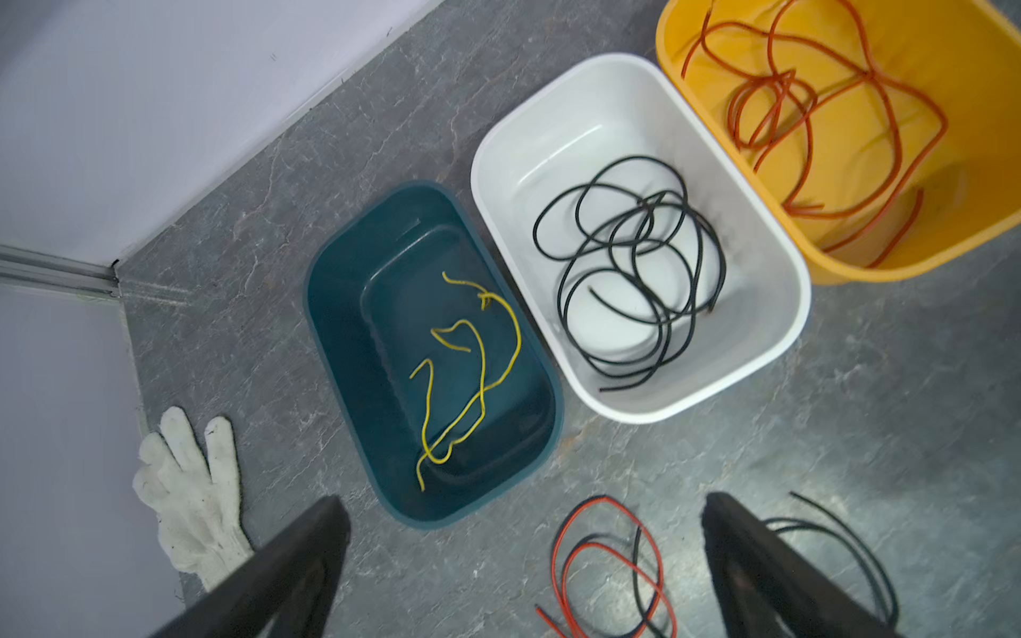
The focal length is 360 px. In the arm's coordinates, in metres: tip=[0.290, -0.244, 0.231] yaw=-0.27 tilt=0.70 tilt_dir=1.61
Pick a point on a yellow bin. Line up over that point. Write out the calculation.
Yellow bin: pixel (937, 43)
Spot straight below the gripper: (579, 430)
Error right in the picture ≈ 0.255 m
Error up in the picture ≈ 0.245 m
Picture right, in the arm's axes = (cos(yaw), sin(yaw)) = (cos(-0.27), sin(-0.27)) = (0.964, -0.267)
Picture up, in the arm's axes = (-sin(yaw), cos(yaw)) = (0.267, 0.964)
Move = error right × picture right + error up × picture up = 0.255 × (0.964, -0.267) + 0.245 × (0.267, 0.964) = (0.311, 0.168) m
Goal = tip + move = (0.290, -0.244) + (0.311, 0.168) = (0.601, -0.076) m
Length of the move = √(0.311² + 0.168²) = 0.353 m
Lined up already (within 0.02 m)? 0.353 ≥ 0.02, so no
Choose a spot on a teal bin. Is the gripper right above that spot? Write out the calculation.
Teal bin: pixel (381, 297)
Spot straight below the gripper: (579, 430)
Error right in the picture ≈ -0.196 m
Error up in the picture ≈ 0.121 m
Picture right, in the arm's axes = (cos(yaw), sin(yaw)) = (cos(-0.27), sin(-0.27)) = (0.964, -0.267)
Picture up, in the arm's axes = (-sin(yaw), cos(yaw)) = (0.267, 0.964)
Move = error right × picture right + error up × picture up = -0.196 × (0.964, -0.267) + 0.121 × (0.267, 0.964) = (-0.157, 0.169) m
Goal = tip + move = (0.290, -0.244) + (-0.157, 0.169) = (0.133, -0.075) m
Length of the move = √((-0.157)² + 0.169²) = 0.231 m
Lined up (within 0.02 m)? 0.231 ≥ 0.02, so no
